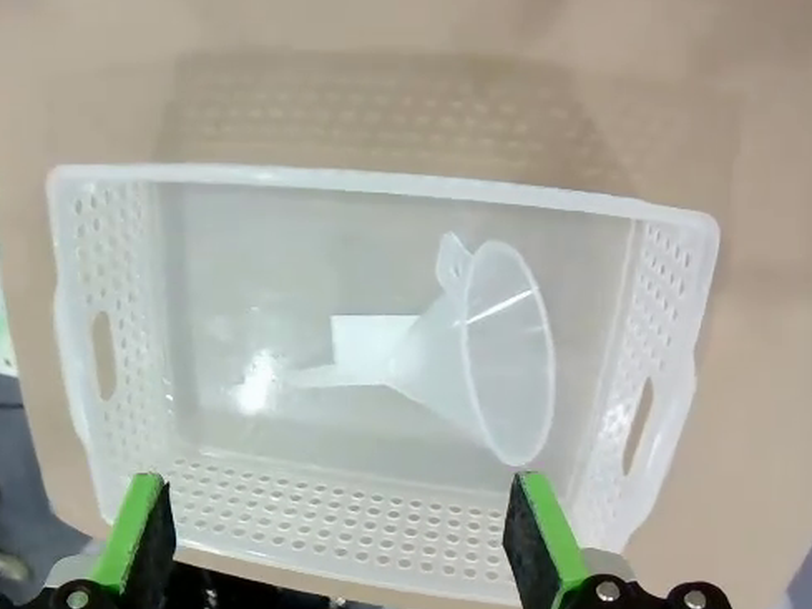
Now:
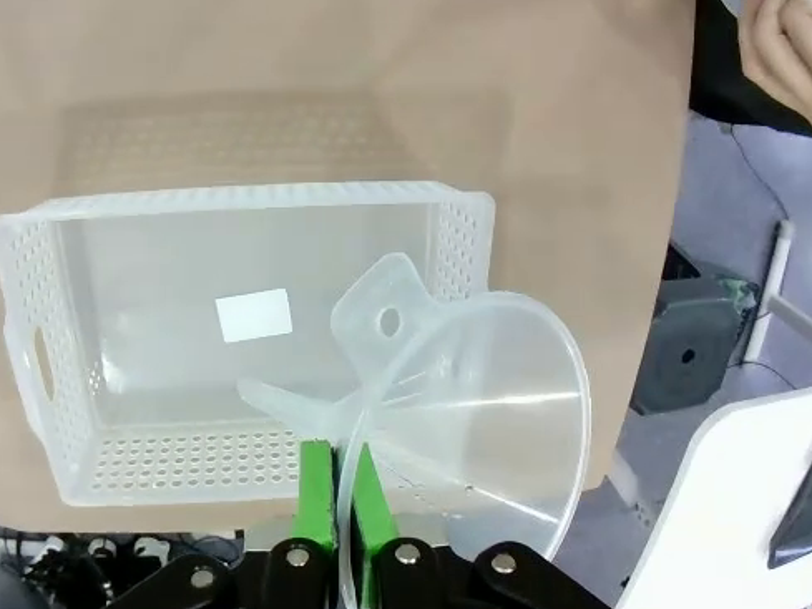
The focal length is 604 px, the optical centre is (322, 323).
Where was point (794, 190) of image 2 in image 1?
out of view
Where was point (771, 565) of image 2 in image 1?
out of view
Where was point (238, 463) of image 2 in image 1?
[321, 525]
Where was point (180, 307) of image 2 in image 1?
[288, 320]
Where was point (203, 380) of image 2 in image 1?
[305, 415]
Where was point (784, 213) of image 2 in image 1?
out of view
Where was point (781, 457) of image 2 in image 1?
out of view
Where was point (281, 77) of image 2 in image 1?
[444, 36]
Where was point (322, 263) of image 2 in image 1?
[477, 292]
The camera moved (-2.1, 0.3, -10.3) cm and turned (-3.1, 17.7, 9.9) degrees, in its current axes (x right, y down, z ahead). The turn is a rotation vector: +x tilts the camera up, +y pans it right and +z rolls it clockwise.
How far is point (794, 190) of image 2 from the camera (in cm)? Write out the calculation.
In image 1: out of view, so can't triangulate
Depth by eye ≈ 129.8 cm
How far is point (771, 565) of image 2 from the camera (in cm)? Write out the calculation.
In image 1: out of view, so can't triangulate
Depth by eye ≈ 71.3 cm
